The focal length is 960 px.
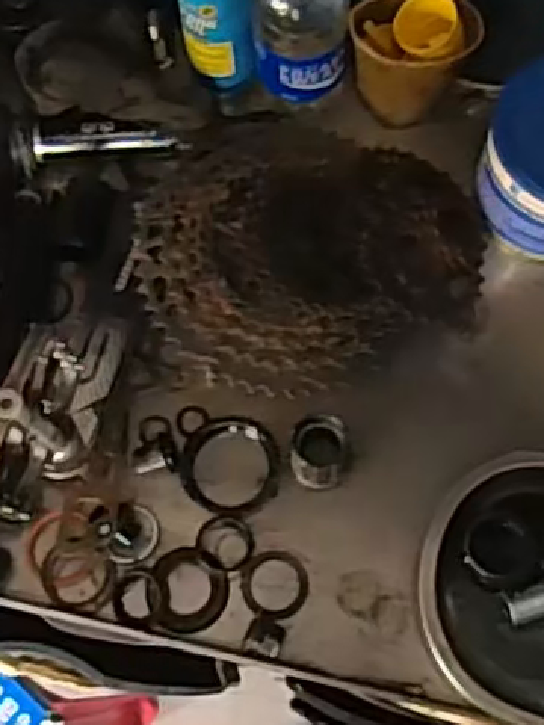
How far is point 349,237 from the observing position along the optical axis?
24.47 inches

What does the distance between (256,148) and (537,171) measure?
0.634ft

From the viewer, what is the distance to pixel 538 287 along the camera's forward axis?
633 mm

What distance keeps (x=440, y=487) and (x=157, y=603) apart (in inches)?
7.37

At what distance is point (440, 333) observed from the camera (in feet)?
2.016

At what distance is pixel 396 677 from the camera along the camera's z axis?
0.556 meters

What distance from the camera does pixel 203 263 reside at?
61.3 cm

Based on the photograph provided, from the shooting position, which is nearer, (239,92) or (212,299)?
(212,299)

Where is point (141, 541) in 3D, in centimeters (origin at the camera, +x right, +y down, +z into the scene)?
(-7.9, 10.8, 58.8)

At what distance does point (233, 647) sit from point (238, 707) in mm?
816

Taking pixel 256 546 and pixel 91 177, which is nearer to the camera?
pixel 256 546

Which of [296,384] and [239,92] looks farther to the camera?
[239,92]

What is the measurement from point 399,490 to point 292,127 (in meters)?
0.262

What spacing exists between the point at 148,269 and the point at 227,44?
157 mm

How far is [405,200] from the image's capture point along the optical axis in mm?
641

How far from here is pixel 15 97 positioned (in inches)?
26.13

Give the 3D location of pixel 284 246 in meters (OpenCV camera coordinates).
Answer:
(0.009, -0.076, 0.626)

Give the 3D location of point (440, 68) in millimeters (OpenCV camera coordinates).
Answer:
(107, -186, 594)

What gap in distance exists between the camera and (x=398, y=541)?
586 mm

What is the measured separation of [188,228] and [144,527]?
191 mm

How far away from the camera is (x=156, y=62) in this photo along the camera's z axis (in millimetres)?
676
